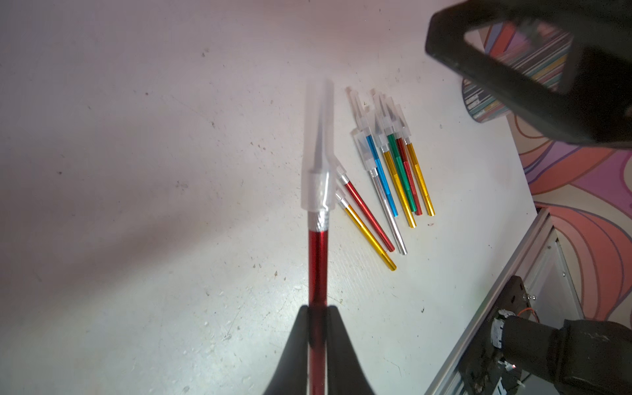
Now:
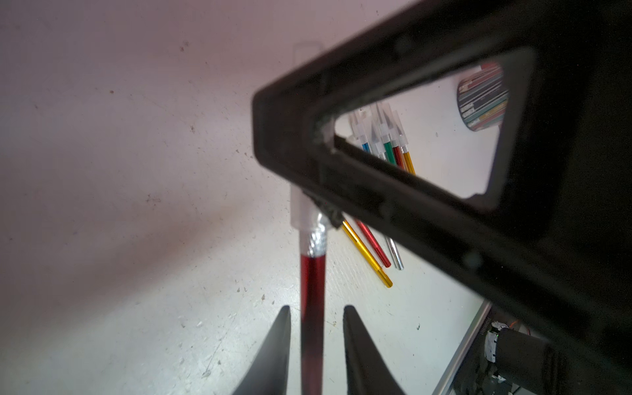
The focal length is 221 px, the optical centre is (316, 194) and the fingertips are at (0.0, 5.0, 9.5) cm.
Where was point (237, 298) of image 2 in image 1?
[253, 273]
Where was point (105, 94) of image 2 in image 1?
[141, 96]
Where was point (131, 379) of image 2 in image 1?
[166, 335]
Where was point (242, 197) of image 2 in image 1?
[256, 185]
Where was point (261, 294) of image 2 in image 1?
[274, 270]
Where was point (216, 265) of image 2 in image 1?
[235, 243]
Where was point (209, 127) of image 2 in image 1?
[227, 123]
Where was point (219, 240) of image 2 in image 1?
[237, 221]
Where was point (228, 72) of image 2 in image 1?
[243, 73]
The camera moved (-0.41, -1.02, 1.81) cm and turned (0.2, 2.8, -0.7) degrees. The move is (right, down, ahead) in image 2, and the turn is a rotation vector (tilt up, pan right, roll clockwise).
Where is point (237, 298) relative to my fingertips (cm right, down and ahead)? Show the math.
In image 1: (253, 273)
Lens distortion: small
Corrected for the turn = (253, 273) rotated by (-0.2, -2.8, 0.7) degrees = (240, 274)
Parallax in y = 274 - 298 = -24 px
Pixels from centre = 274 - 194 = 80 px
Depth = (focal length · move down - pixels from centre · move ahead) / parallax = (221 · (-1.02) - 80 · 1.81) / (-24) = (-225.42 - 144.8) / (-24) = -370.22 / (-24) = 15.4 cm
Right of the camera ≈ -5.6 cm
Down from the camera ≈ 6.8 cm
From the fingertips = (right, down, depth) - fingertips = (-5.6, 6.8, 15.4) - (0.0, 5.0, 9.5) = (-5.6, 1.8, 5.9) cm
Between the fingers? no
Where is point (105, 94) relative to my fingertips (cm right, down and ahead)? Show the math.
In image 1: (141, 96)
Lens distortion: small
Corrected for the turn = (141, 96) rotated by (-0.2, -2.8, 0.7) degrees = (124, 91)
Parallax in x = 124 - 105 = 19 px
Pixels from centre = 124 - 316 = -192 px
Depth = (focal length · move right - pixels from centre · move ahead) / parallax = (221 · (-0.41) - (-192) · 1.81) / 19 = (-90.61 - (-347.52)) / 19 = 256.91 / 19 = 13.5 cm
Right of the camera ≈ -13.0 cm
Down from the camera ≈ -5.7 cm
From the fingertips = (right, down, depth) - fingertips = (-13.0, -5.7, 13.5) - (0.0, 5.0, 9.5) = (-13.0, -10.7, 4.0) cm
Between the fingers? no
